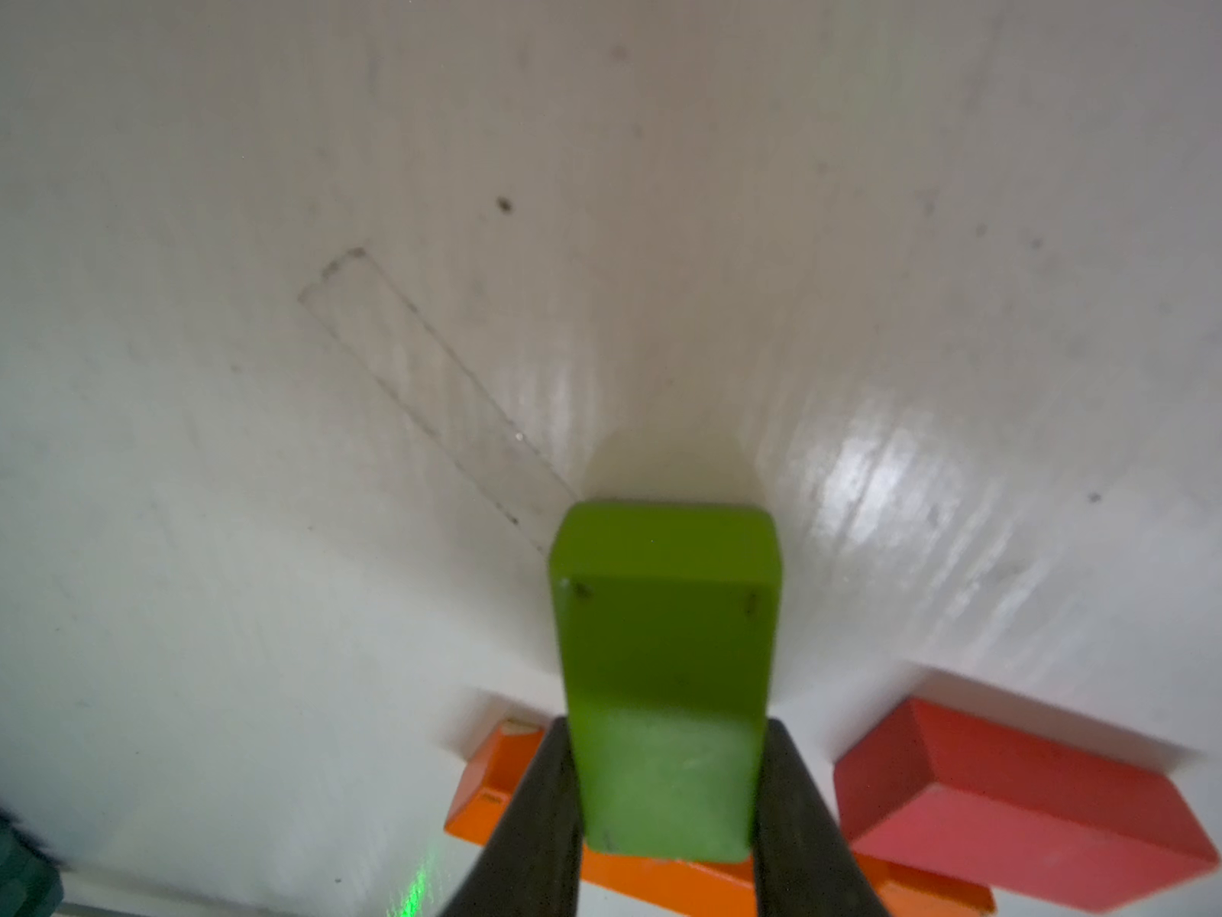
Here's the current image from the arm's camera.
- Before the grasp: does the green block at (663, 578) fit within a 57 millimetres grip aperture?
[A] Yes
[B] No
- A
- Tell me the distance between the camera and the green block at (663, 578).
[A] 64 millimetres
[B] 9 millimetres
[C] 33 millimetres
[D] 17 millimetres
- A
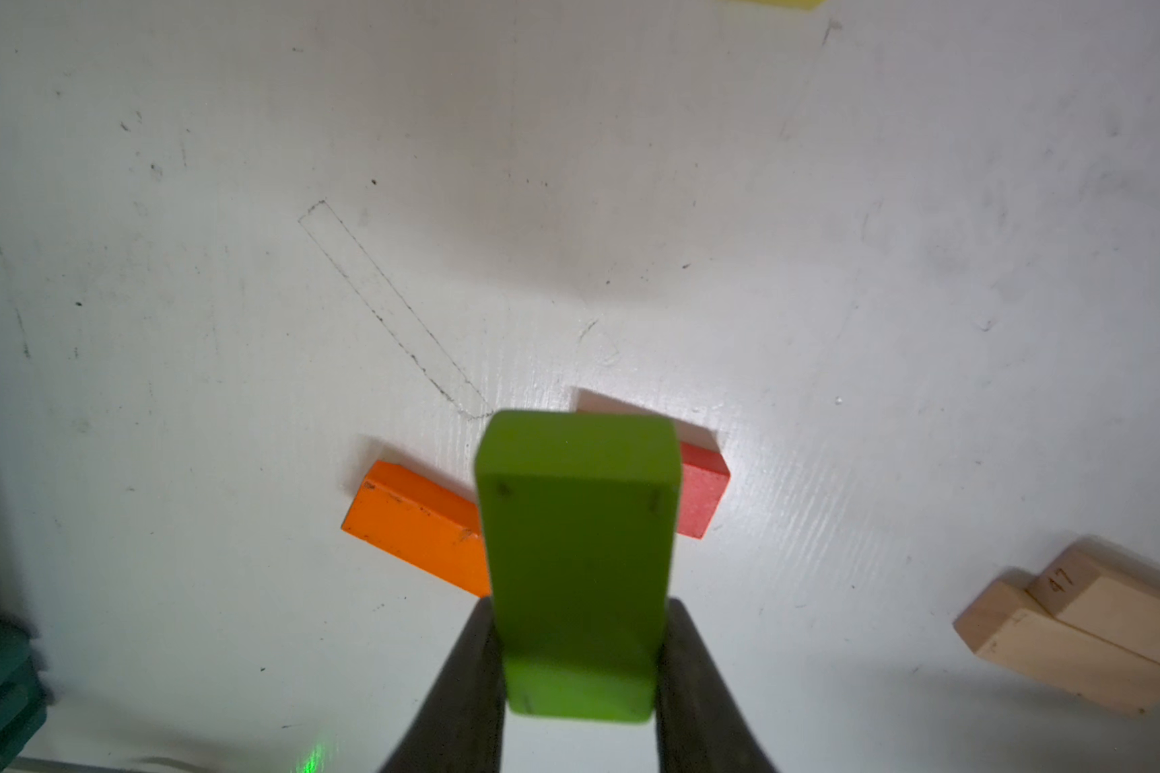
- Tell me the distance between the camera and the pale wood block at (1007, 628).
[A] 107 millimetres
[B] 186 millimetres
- B
